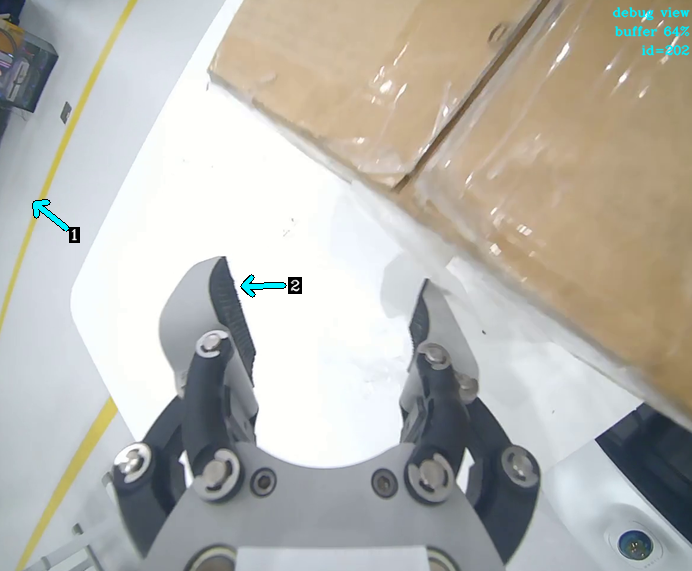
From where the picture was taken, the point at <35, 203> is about 1.609m away.
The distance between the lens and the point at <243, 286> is 0.322m.
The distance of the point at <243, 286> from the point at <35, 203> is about 2.386m.
